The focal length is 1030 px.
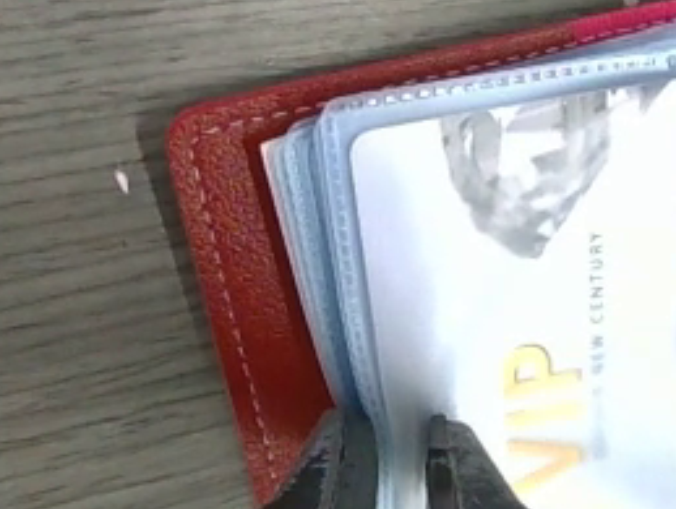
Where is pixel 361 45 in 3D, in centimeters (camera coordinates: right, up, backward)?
(0.3, 2.8, -14.3)

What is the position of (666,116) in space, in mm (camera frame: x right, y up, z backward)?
(46, 19, -143)

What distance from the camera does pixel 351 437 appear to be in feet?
0.430

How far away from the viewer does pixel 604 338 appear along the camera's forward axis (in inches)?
5.93

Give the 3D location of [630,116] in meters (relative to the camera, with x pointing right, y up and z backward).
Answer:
(0.041, 0.019, -0.142)

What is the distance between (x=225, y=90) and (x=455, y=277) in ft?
0.131

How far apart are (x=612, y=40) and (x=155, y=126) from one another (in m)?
0.066

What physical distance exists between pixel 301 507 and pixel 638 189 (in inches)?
2.80

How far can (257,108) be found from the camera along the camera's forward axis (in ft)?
0.450

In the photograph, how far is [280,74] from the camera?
140 millimetres

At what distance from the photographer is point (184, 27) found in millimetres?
135

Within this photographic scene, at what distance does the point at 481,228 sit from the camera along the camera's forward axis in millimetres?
141

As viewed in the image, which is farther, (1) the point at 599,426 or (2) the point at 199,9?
(1) the point at 599,426

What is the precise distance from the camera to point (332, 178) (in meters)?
0.135

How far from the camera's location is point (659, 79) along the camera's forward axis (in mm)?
145

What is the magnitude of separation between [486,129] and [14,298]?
6.6 centimetres

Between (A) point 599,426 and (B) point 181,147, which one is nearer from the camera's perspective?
(B) point 181,147

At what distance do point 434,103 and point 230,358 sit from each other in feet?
0.148

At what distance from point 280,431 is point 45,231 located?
0.043 metres

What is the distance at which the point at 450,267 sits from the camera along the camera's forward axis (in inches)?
5.56

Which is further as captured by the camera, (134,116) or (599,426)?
(599,426)
